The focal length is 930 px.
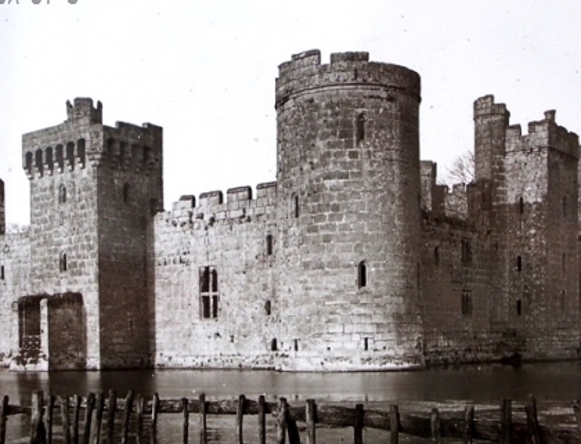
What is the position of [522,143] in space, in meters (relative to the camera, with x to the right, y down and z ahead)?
(9.07, -3.08, 36.97)

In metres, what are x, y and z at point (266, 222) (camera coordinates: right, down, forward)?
(-0.84, 0.00, 32.38)

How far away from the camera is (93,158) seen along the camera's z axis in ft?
113

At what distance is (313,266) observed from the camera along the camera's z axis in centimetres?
2843

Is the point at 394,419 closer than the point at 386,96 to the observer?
Yes

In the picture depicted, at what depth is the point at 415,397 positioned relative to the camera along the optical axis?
1930cm

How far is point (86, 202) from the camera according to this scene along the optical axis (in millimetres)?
34646

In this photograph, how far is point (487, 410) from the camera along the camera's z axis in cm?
1669

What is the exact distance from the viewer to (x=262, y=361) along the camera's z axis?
1264 inches

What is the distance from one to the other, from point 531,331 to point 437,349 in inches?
246

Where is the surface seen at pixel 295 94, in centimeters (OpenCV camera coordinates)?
(15, -399, 2929)

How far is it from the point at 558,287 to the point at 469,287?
459cm

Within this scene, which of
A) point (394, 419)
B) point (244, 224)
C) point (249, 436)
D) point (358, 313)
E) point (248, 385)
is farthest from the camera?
point (244, 224)

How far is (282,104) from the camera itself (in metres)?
29.9

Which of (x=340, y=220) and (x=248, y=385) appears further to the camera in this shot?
(x=340, y=220)

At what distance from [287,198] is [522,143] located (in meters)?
11.8

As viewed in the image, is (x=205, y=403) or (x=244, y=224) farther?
(x=244, y=224)

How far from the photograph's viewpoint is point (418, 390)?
69.2 ft

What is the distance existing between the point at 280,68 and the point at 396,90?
3.83m

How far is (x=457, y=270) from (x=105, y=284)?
42.8 ft

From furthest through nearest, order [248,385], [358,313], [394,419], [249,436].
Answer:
[358,313]
[248,385]
[249,436]
[394,419]

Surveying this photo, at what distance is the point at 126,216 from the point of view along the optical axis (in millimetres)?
35449

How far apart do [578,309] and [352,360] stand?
1547cm
